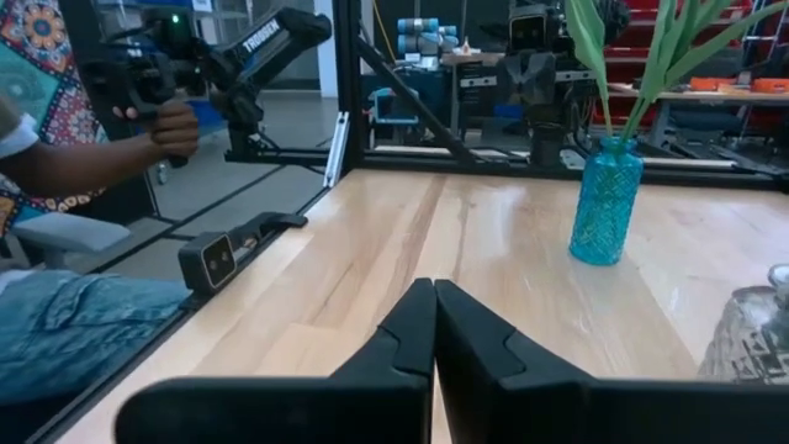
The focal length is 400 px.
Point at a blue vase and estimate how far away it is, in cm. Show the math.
Location: (614, 165)
Endpoints: (590, 262), (619, 145)
Size in pixels = √((619 - 590)² + (262 - 145)²) = 121 px
Real size ≈ 12.8 cm
Distance = focal length × real size / size in pixels = 400 × 12.8 / 121 = 42.3 cm
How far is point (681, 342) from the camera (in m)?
0.322
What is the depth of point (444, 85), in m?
2.610
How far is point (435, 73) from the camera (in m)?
2.573
